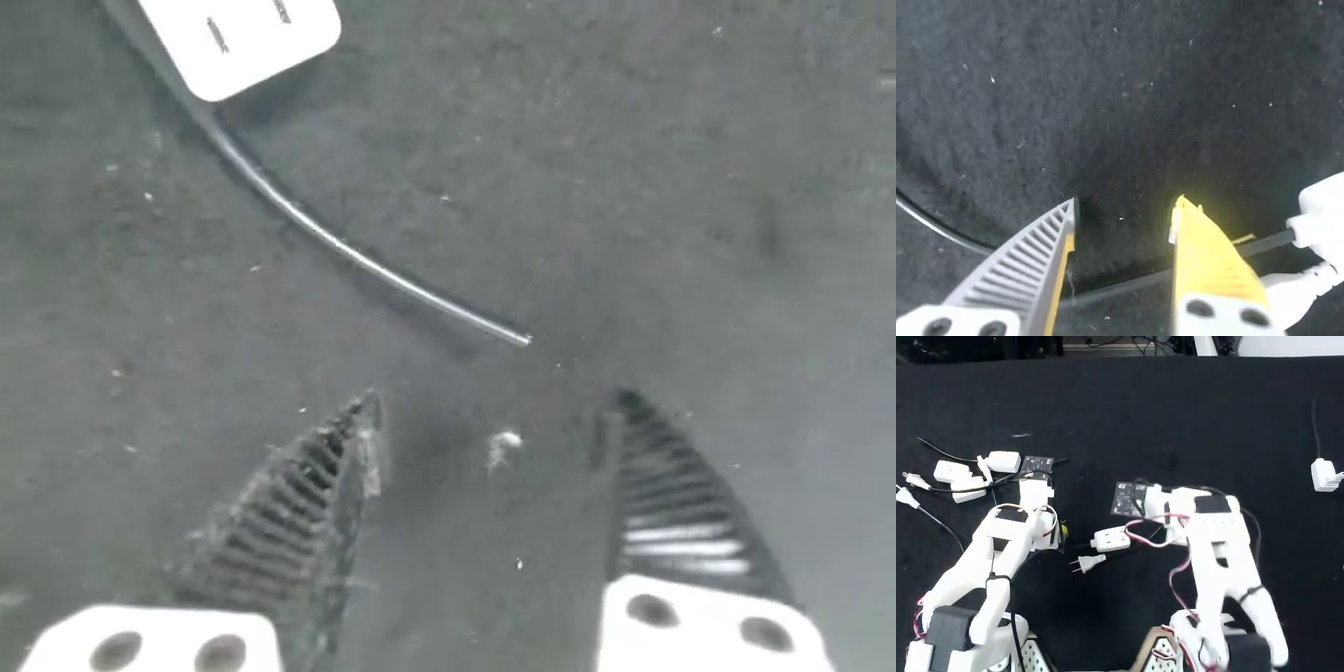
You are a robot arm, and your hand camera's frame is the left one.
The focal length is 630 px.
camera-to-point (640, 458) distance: 4.1 in.
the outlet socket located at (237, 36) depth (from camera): 4.4 in.
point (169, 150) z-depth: 5.2 in.
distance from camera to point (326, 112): 5.4 in.
